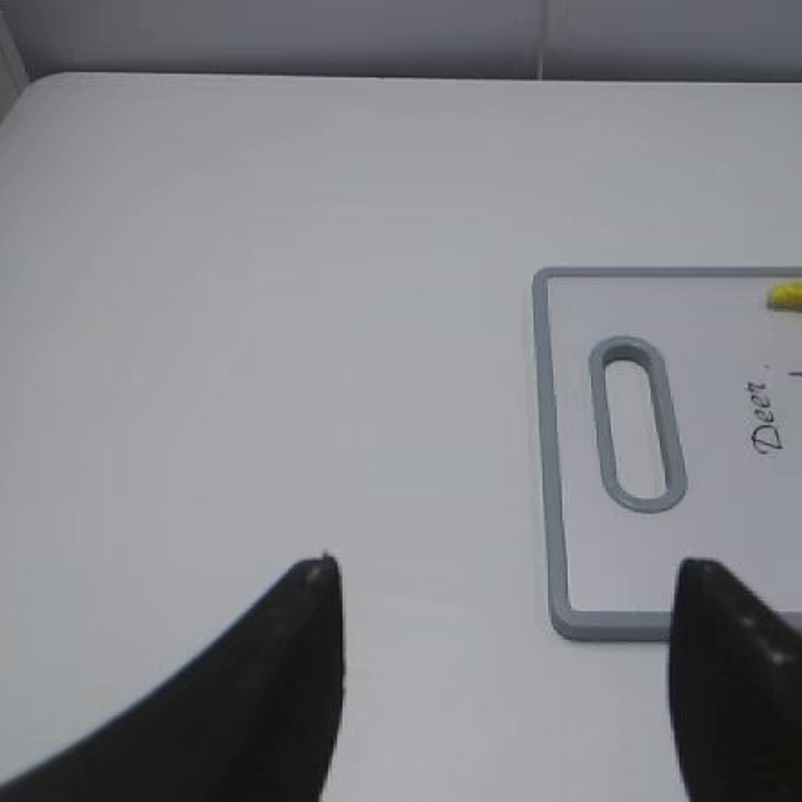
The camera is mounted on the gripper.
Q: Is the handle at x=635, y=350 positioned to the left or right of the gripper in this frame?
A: Right
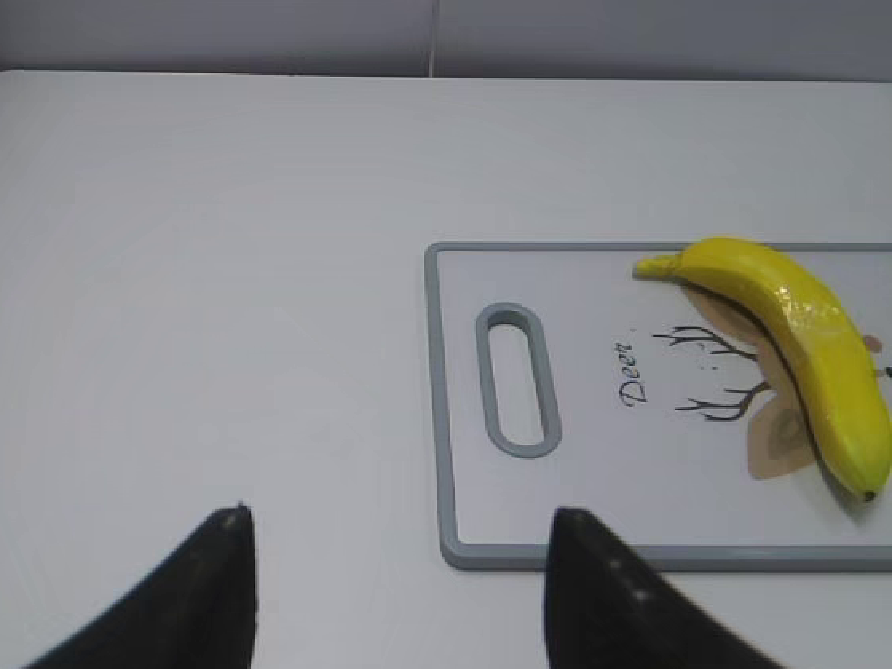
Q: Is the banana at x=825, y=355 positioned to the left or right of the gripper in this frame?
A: Right
